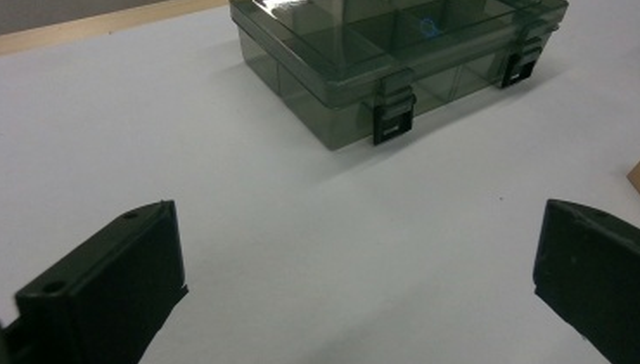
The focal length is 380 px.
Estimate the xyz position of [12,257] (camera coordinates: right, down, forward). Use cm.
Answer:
(-13.7, 3.4, 16.8)

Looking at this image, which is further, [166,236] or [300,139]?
[300,139]

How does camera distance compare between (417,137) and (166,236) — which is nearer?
(166,236)

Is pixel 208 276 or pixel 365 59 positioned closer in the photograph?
pixel 208 276

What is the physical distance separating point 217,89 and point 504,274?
21.2cm

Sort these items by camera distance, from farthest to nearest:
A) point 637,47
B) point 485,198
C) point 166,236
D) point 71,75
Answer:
point 637,47 > point 71,75 > point 485,198 > point 166,236

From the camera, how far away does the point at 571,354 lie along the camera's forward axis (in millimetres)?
141

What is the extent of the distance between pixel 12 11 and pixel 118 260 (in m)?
2.464

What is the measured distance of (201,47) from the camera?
306 mm

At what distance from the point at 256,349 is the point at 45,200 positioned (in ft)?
0.450

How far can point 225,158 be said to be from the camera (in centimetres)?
21.6

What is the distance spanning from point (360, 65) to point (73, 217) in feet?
0.538

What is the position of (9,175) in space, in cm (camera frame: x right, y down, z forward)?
(-16.7, -0.3, 20.3)

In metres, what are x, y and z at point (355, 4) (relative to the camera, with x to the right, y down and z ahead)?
(0.027, -0.136, 0.288)

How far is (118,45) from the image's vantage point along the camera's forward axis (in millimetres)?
306

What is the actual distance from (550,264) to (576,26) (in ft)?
1.251

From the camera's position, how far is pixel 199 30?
0.327 m

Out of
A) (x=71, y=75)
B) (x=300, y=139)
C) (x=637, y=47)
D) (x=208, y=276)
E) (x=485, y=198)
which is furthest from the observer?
(x=637, y=47)

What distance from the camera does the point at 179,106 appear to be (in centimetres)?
25.0

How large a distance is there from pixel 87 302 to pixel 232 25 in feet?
1.049

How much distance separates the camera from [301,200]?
19.4 centimetres

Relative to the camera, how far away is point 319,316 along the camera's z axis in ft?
0.495

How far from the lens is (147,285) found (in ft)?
0.257
